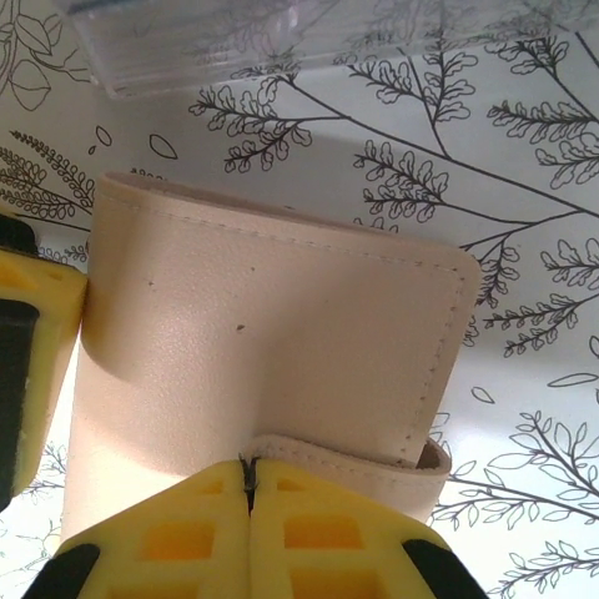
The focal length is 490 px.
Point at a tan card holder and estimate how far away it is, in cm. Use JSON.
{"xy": [252, 330], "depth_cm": 8.6}
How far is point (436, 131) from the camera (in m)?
0.092
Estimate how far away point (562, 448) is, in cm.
10.6
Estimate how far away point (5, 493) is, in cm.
7.6
